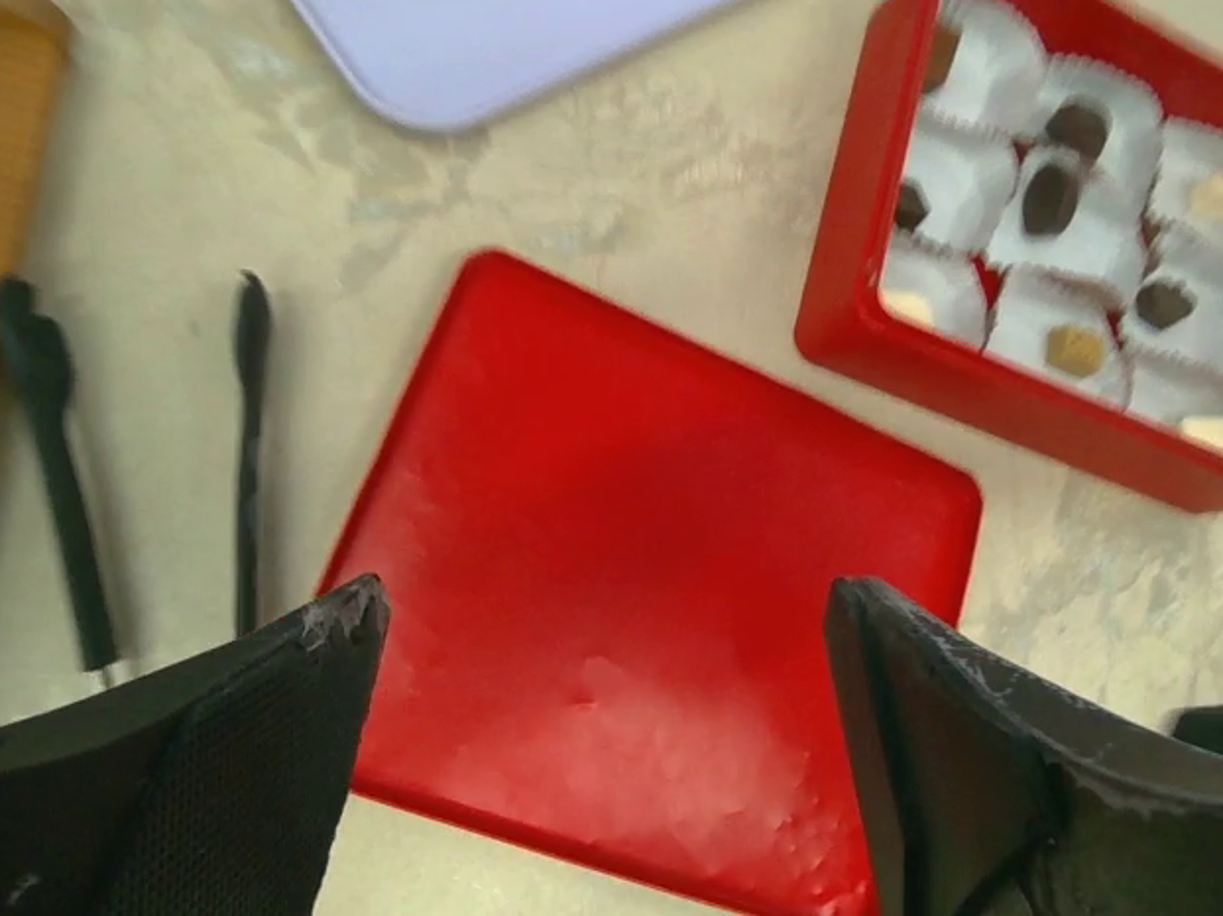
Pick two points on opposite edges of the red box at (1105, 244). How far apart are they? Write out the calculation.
True size ≈ 21.3 cm
Edge pixels: (1027, 446), (1184, 41)
Apparent size = √((1184 − 1027)² + (446 − 41)²) = 434 px
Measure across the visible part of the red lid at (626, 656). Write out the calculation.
True size ≈ 20.3 cm
Edge pixels: (564, 855), (721, 356)
Apparent size = √((721 − 564)² + (855 − 356)²) = 523 px
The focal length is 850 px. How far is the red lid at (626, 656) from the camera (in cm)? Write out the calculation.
Depth = focal length × true size ÷ apparent size = 850 × 20.3 ÷ 523 = 33.0 cm
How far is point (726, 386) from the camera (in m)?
0.357
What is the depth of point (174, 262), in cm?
30.0
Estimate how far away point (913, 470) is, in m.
0.380
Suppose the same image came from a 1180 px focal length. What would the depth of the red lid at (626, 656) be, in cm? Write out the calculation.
Depth = focal length × true size ÷ apparent size = 1180 × 20.3 ÷ 523 = 45.8 cm
